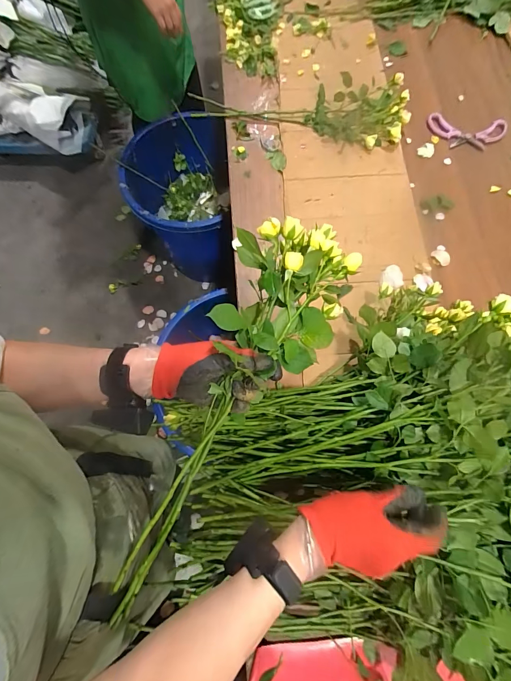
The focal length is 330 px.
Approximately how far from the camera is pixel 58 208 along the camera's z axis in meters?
1.74

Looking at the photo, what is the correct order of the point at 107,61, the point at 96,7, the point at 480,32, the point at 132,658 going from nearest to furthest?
the point at 132,658 → the point at 480,32 → the point at 96,7 → the point at 107,61

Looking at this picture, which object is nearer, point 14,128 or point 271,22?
point 271,22

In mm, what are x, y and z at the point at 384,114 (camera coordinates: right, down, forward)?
(321, -561, 819)

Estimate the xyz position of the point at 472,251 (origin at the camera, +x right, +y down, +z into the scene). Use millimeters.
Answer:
(493, -203, 751)

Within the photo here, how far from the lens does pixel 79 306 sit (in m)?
1.57

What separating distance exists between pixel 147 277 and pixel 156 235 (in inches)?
9.37

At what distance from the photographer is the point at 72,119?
1.54 meters

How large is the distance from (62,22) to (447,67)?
1.62 metres

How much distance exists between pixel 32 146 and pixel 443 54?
173.3 cm

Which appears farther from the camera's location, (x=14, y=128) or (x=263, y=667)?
(x=14, y=128)

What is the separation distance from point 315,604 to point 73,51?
2.09m

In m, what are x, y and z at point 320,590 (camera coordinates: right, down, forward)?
(0.105, 0.405, 0.537)

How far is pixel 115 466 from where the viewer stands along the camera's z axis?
0.48 metres

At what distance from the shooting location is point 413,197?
80.0 centimetres

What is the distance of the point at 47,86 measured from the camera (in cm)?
149.2

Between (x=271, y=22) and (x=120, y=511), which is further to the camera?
(x=271, y=22)

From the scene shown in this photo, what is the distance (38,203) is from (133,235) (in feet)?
1.82

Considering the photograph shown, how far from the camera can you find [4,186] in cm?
175.1

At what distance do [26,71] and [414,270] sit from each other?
184.5 centimetres

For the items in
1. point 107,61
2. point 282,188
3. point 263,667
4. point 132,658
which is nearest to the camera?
point 132,658

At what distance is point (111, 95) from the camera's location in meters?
1.58

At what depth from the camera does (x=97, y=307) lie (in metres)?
1.56
